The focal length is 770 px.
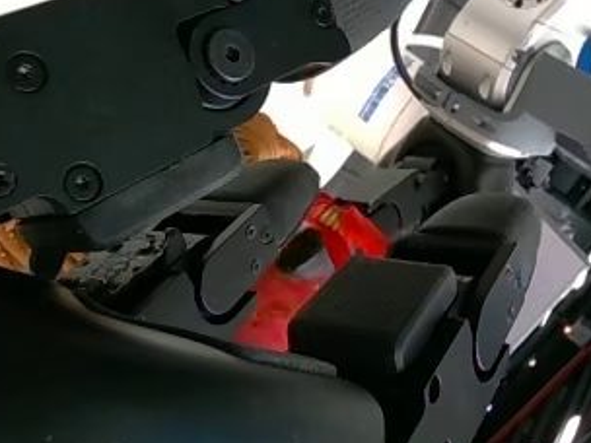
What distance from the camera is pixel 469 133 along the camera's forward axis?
363 mm

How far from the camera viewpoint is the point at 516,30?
0.344 m

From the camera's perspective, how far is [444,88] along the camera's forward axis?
37.3 centimetres

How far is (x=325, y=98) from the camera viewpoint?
55.2cm

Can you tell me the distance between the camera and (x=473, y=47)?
1.177 ft
